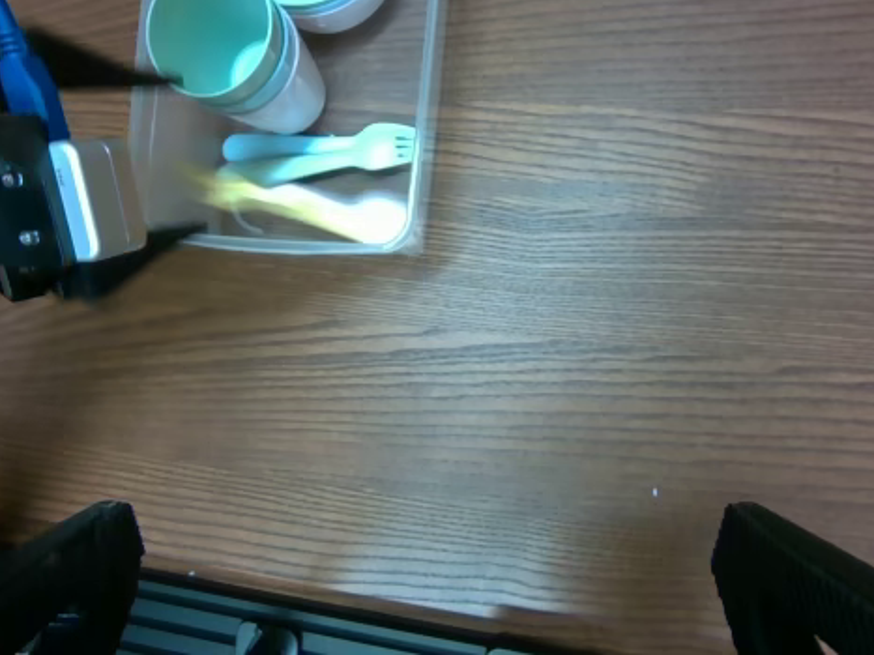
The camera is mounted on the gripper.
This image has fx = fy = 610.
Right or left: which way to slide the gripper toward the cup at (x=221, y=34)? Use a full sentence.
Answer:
Relative to my fingers, the cup at (x=221, y=34) is on my left.
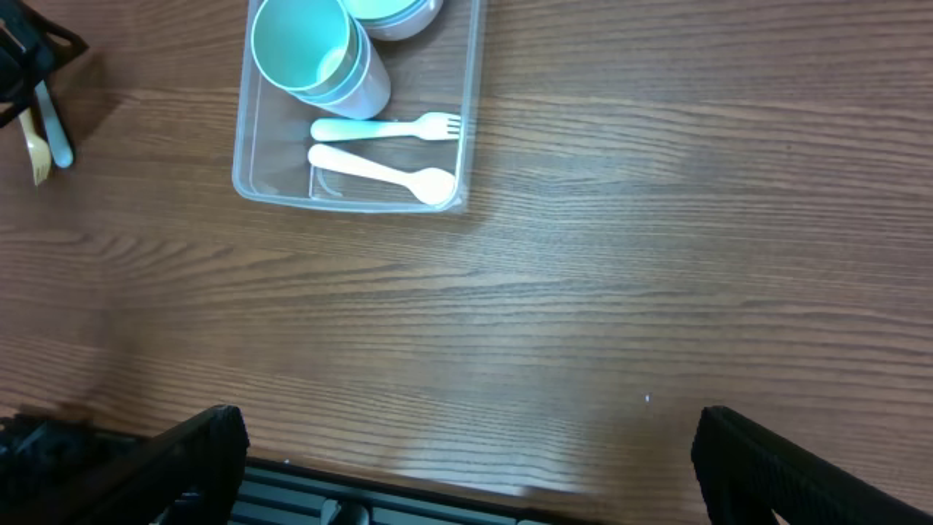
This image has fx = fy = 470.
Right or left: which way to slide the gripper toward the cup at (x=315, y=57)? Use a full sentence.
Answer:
Relative to my fingers, the cup at (x=315, y=57) is on my left.
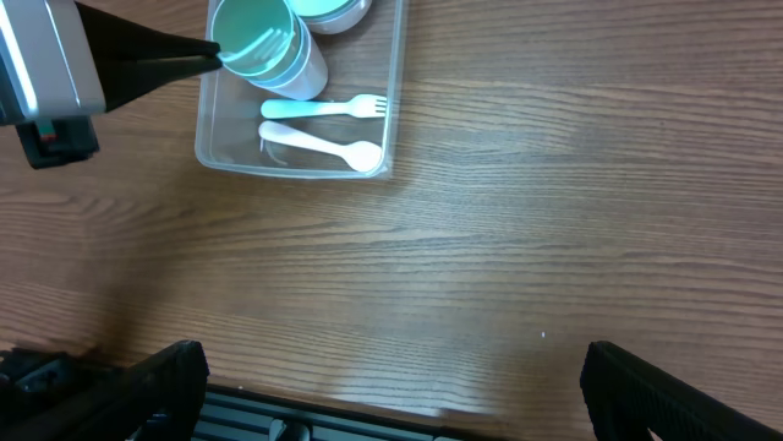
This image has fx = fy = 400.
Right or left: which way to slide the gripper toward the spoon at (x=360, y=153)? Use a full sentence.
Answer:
Relative to my fingers, the spoon at (x=360, y=153) is on my left.
